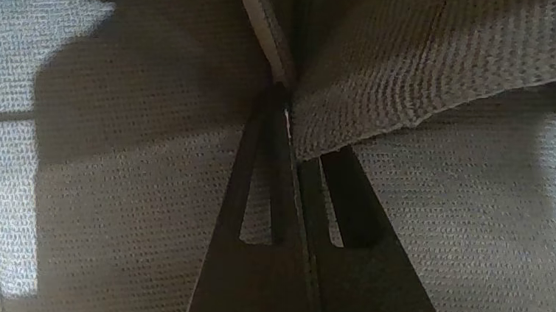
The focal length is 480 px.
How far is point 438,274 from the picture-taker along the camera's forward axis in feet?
0.523

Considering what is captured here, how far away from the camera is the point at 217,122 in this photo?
0.166m

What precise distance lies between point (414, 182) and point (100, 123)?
0.352ft

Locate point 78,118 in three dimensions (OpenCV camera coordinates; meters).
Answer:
(-0.069, -0.013, 0.162)

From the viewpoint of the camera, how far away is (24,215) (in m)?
0.162

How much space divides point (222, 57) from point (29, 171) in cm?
7.8

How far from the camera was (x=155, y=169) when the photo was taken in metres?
0.163

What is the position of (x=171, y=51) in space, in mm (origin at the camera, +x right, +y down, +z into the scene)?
(-38, -37, 166)

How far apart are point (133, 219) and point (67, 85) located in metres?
0.052

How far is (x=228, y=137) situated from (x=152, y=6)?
55 mm

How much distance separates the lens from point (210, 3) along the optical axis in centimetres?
16.8

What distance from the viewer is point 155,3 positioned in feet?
0.547

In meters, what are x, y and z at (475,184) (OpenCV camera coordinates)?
(0.063, 0.009, 0.159)

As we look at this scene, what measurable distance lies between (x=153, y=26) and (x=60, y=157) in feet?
0.186

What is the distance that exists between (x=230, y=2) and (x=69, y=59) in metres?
0.060

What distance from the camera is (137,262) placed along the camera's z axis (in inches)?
6.36

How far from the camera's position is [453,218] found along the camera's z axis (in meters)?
0.160

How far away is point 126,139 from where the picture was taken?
0.163 metres
